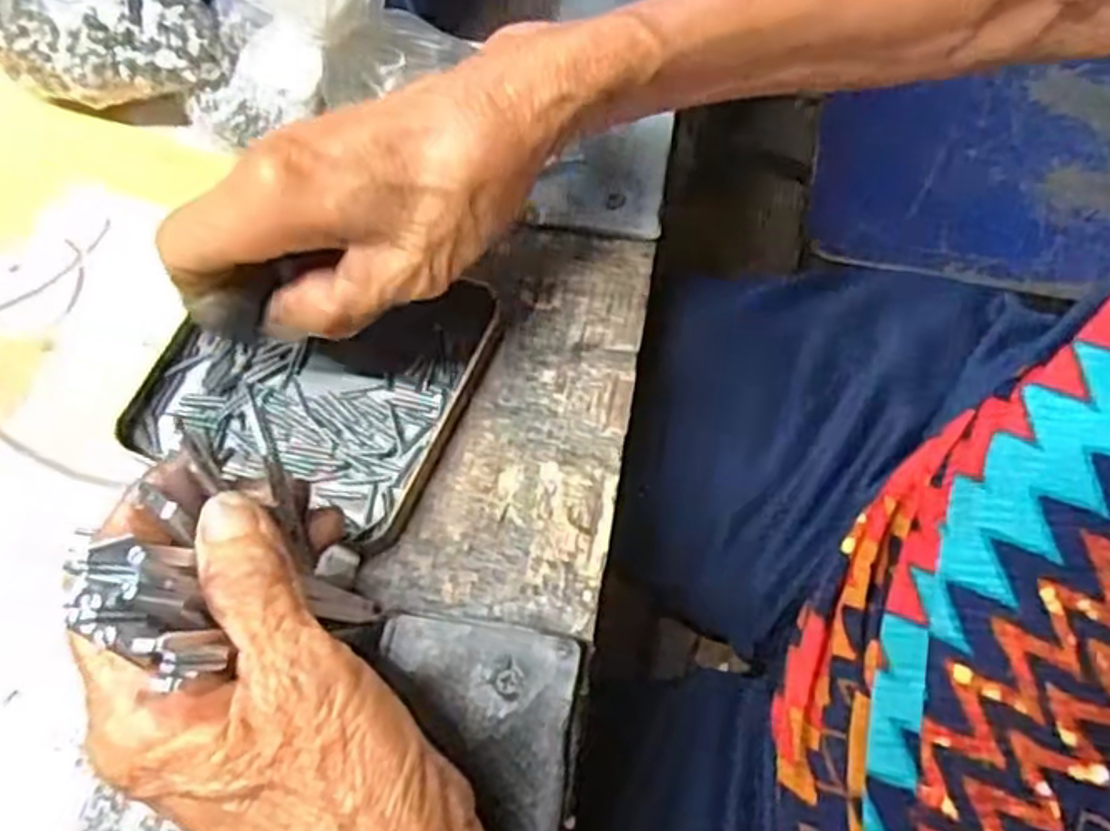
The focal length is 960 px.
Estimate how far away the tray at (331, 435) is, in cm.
32.0
